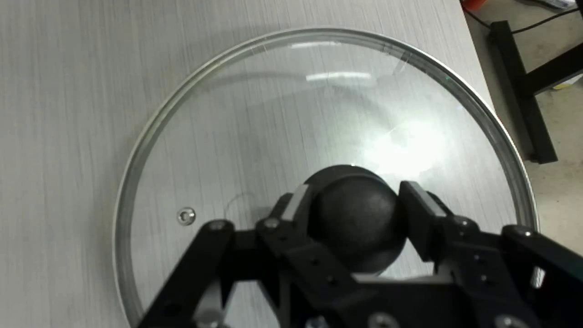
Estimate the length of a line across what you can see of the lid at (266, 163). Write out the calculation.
Actual span: about 24.8 cm
Endpoints: (118, 200), (489, 110)
Span in pixels = sqrt((489 - 118)^2 + (200 - 110)^2) = 382 px
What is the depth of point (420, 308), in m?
0.081
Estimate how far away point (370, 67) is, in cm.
24.9
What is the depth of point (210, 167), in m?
0.230
